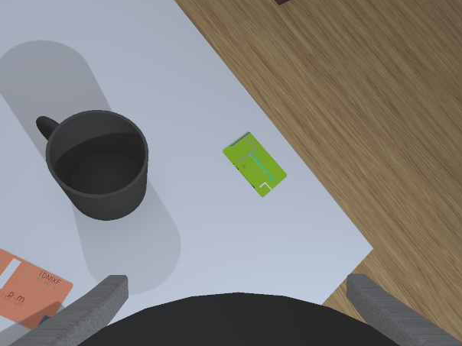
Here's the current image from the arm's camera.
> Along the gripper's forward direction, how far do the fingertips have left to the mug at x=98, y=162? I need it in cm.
26.8
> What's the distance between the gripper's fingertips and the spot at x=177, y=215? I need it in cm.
28.3
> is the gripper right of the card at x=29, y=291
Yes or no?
Yes
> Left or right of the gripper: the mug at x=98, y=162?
left
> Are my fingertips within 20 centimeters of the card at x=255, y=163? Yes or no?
No
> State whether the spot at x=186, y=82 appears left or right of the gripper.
left
